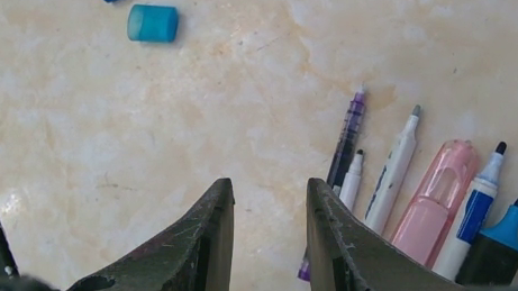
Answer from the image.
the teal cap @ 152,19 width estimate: 34 millimetres
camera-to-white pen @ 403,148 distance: 280 millimetres
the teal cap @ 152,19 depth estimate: 335 millimetres
